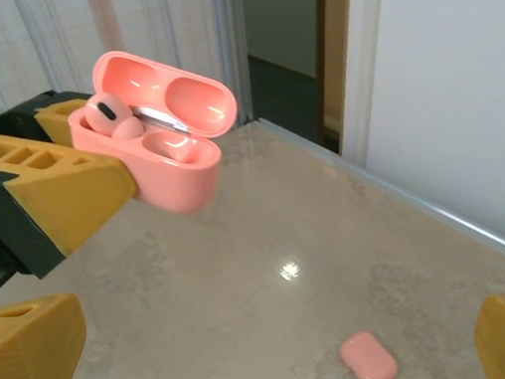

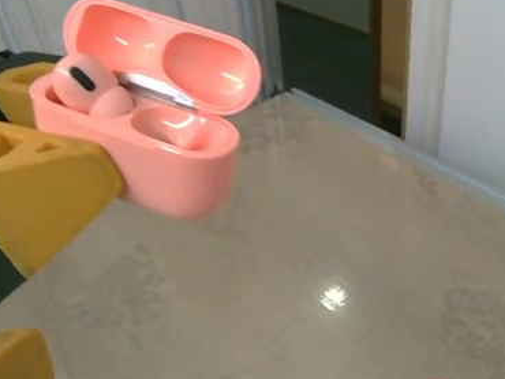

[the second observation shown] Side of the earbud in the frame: left.
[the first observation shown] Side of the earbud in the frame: left.
